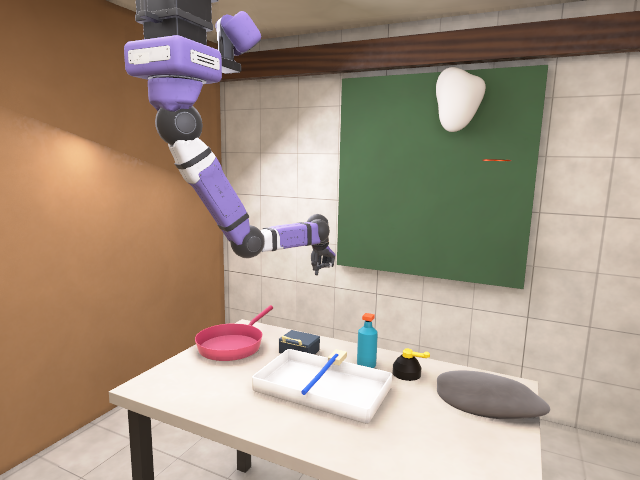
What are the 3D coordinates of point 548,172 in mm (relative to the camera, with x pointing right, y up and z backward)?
(1215, 359, -2283)

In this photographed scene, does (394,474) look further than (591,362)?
No

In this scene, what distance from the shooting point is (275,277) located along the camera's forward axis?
314.3 centimetres

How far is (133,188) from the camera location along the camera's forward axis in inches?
98.27

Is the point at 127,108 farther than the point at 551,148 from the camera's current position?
Yes

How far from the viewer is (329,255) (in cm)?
157.4

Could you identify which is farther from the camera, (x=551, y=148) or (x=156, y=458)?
(x=551, y=148)

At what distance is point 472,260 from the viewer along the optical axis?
2.454 m

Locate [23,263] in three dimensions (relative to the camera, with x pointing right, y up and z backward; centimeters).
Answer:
(-136.8, -10.8, -198.1)

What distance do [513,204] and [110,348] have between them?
7.844 ft

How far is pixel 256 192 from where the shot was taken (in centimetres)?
309.8

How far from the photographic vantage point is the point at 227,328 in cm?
181.0

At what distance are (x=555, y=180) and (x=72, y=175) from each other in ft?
8.177

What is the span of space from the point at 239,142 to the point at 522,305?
214.1cm

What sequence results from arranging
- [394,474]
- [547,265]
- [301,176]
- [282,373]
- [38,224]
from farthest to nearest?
[301,176] → [547,265] → [38,224] → [282,373] → [394,474]

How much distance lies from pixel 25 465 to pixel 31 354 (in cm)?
52.7

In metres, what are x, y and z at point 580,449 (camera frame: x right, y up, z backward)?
(1.359, -1.093, -2.240)

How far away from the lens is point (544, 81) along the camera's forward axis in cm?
216.6

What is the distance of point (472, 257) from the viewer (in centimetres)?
245.2

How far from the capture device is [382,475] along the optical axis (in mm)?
1025

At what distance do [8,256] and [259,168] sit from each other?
159.9 cm

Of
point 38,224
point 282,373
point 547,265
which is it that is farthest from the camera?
point 547,265

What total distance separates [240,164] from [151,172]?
2.280 ft
